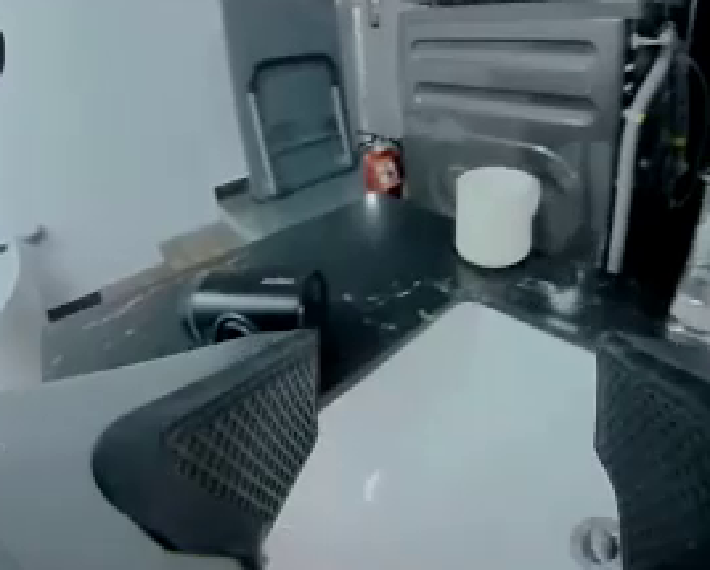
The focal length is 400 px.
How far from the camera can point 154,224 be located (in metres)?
1.937

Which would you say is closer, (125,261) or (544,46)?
(544,46)

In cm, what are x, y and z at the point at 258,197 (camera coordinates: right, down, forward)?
(-48.0, -40.4, 197.9)

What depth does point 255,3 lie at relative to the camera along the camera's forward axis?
1.503 m

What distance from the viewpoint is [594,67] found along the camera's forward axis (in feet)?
1.494

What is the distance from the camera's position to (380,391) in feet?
1.124

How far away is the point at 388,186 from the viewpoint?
1224mm

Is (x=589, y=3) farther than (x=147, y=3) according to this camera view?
No

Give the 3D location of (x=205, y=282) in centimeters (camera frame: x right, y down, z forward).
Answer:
(-12.6, 0.2, 35.4)

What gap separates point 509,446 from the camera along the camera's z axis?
0.921ft

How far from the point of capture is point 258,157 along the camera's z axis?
6.089 ft

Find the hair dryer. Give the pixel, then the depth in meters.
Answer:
(247,306), 0.334 meters

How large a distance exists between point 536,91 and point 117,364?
0.665 metres

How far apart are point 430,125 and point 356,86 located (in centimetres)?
158.3

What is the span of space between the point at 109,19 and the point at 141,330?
167.1cm

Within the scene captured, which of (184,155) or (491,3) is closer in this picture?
(491,3)

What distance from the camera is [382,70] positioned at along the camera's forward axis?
85.74 inches

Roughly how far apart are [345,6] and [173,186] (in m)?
1.306
